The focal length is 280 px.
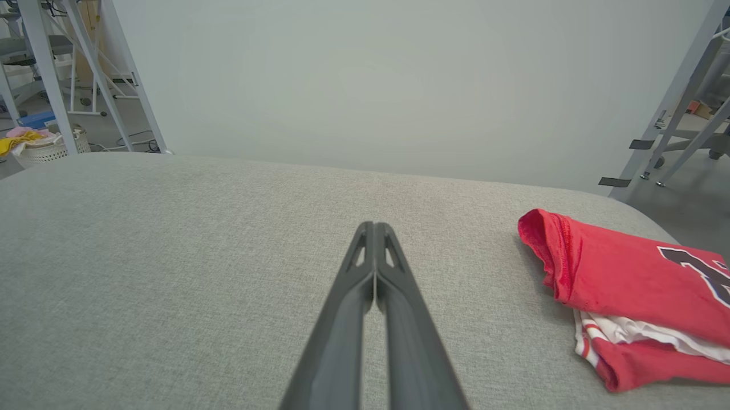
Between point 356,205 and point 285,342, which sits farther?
point 356,205

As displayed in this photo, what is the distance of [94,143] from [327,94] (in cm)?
165.1

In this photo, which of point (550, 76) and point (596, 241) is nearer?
point (596, 241)

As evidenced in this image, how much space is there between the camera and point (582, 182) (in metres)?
0.633

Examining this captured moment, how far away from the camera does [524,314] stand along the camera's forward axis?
23.5 centimetres

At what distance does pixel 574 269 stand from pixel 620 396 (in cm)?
9.3

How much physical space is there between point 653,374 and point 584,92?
53.8 centimetres

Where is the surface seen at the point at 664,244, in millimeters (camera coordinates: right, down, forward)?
(311, 40, 273)

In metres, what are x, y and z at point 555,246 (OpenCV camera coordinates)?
(0.175, 0.037, 0.249)

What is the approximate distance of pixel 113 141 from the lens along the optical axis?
152.8 centimetres

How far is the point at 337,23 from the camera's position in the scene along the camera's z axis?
0.543 m

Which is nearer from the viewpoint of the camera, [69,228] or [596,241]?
[596,241]

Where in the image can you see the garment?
[633,284]

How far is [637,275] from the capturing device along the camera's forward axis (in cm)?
23.3

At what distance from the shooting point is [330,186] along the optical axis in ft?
1.338

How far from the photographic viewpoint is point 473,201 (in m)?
0.388

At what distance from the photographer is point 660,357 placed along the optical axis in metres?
0.189

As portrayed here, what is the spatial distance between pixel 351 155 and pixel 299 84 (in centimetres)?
20.1
